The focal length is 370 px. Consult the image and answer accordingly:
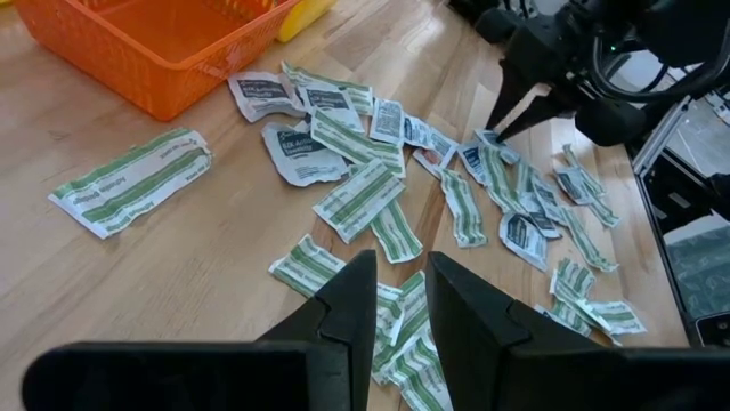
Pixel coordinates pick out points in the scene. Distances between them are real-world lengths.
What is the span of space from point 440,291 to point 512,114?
0.457m

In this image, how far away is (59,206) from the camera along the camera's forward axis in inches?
7.08

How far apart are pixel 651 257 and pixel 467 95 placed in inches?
12.43

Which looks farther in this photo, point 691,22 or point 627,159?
point 627,159

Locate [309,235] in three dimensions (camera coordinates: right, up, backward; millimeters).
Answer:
(-37, -18, -239)

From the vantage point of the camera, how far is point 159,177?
8.36 inches

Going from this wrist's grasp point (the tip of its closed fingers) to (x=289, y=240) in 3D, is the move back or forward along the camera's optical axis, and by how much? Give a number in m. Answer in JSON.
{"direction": "forward", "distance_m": 0.122}

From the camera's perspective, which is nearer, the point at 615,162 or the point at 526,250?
the point at 526,250

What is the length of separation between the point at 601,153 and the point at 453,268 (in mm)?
638

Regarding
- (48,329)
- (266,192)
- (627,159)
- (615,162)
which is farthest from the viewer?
(627,159)

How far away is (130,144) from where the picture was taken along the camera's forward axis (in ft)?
0.706

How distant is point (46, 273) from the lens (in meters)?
0.163

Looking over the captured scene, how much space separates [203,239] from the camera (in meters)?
0.205

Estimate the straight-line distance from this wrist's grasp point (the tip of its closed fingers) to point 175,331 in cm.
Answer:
12.6

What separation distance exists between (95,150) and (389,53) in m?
0.330

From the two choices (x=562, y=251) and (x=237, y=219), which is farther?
(x=562, y=251)

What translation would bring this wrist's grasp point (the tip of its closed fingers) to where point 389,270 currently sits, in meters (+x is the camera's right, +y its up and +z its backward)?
(0.005, -0.023, -0.145)

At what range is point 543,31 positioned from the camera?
342mm

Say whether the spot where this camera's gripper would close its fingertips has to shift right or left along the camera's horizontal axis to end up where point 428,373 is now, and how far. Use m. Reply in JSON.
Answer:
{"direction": "right", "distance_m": 0.026}

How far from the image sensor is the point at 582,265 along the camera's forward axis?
377mm

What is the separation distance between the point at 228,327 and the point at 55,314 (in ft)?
0.235

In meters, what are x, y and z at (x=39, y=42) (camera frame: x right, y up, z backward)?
(-0.197, 0.100, -0.220)

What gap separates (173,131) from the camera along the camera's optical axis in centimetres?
23.4

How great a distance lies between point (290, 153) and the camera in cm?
27.0

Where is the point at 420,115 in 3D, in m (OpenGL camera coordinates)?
(0.056, 0.097, -0.388)

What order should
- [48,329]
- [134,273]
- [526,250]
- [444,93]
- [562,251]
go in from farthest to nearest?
[444,93] > [562,251] > [526,250] > [134,273] > [48,329]

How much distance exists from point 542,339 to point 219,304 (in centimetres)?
17.0
